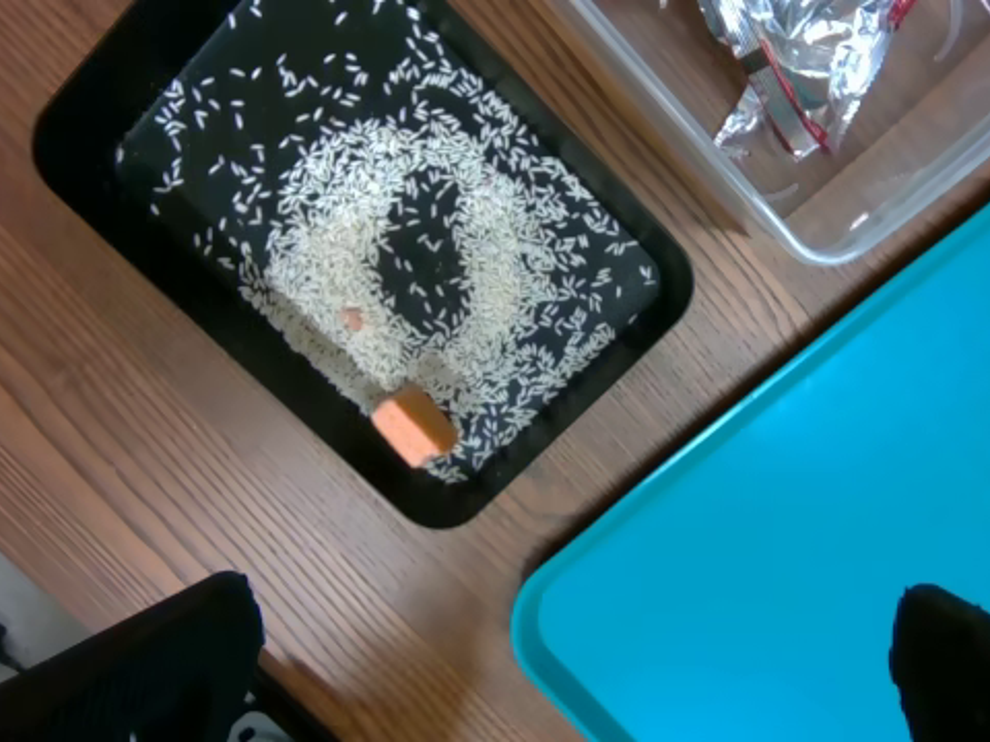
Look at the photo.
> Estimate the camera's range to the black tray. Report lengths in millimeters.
305 millimeters.
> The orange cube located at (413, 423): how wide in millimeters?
38 millimeters.
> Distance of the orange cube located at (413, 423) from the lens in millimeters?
322 millimeters.
